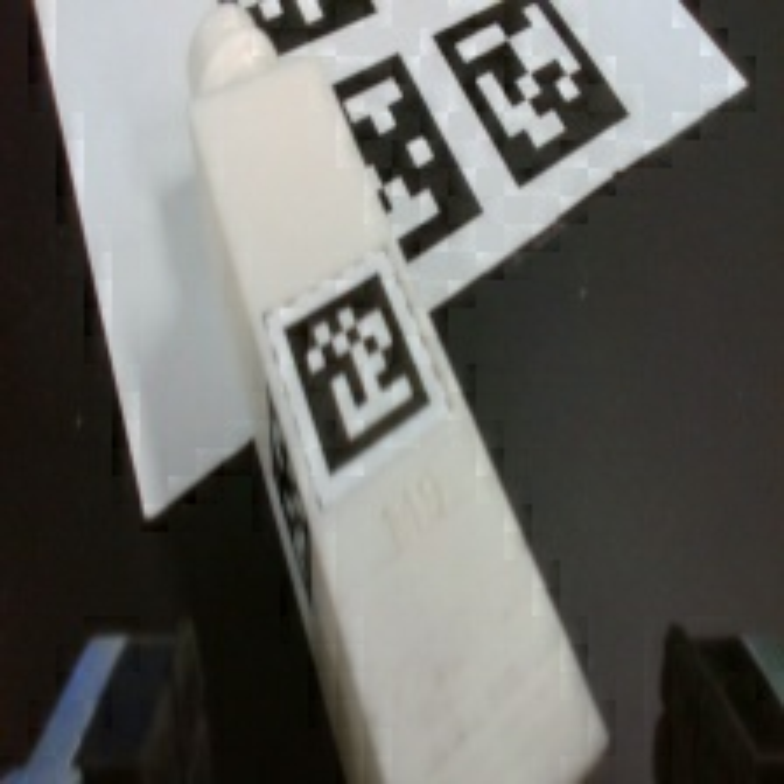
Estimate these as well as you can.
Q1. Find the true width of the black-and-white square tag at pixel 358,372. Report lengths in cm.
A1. ~2.5 cm

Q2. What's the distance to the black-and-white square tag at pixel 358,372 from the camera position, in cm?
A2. ~9.8 cm

